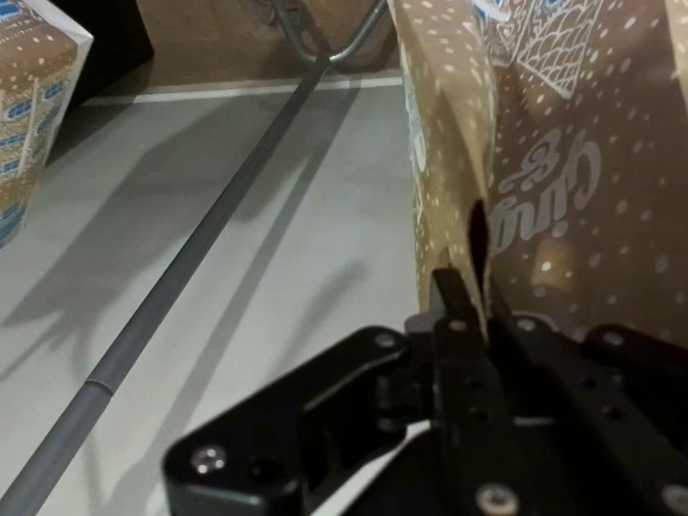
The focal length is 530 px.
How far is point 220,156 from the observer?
3.995 feet

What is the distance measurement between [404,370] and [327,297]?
64.5 centimetres

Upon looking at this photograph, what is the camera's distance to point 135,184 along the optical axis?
1169 millimetres

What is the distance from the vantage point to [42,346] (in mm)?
778

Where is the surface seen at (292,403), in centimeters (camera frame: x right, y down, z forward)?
(-1.0, 2.7, 9.9)

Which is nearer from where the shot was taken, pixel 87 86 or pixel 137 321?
pixel 137 321

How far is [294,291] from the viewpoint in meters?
0.786

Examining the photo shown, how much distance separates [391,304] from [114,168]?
0.848 metres

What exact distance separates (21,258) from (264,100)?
2.463 feet

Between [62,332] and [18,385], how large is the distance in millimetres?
98

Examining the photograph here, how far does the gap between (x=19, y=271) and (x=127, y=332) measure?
0.545m

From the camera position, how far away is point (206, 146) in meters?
1.276

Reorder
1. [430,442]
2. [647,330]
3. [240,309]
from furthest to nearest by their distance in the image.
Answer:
[240,309] > [647,330] > [430,442]

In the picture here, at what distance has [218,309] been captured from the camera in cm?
78.1

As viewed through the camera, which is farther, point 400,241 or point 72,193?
point 72,193

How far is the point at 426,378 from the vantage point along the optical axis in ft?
0.397

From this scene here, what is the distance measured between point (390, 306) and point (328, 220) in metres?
0.254

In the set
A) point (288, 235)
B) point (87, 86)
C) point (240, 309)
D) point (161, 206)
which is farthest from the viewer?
point (87, 86)

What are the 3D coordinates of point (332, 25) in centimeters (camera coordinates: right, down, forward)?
(-2.9, -63.5, 144.0)

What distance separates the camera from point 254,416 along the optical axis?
9.6cm

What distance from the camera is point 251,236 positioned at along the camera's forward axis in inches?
36.21

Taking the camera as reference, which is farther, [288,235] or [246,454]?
[288,235]

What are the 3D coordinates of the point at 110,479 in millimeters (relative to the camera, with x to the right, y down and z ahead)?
(-252, 240, 581)
